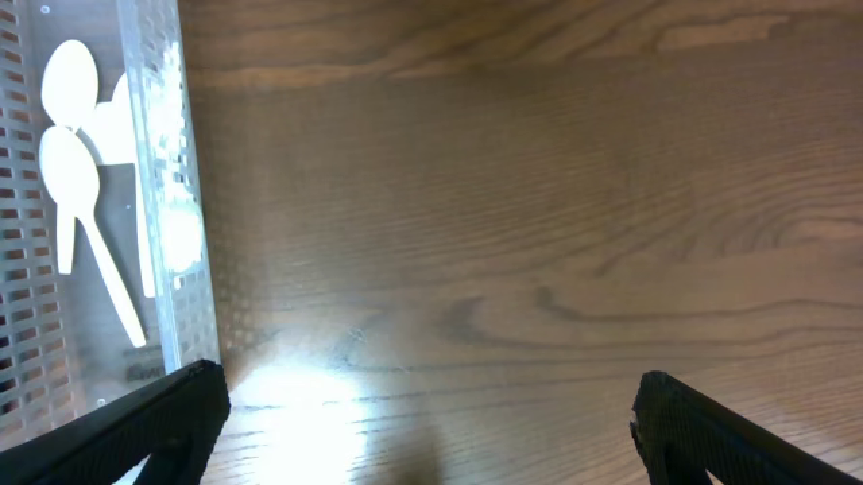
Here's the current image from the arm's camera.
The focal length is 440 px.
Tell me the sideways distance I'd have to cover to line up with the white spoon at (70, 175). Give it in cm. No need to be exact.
Looks like 26 cm to the left.
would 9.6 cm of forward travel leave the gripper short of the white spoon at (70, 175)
Yes.
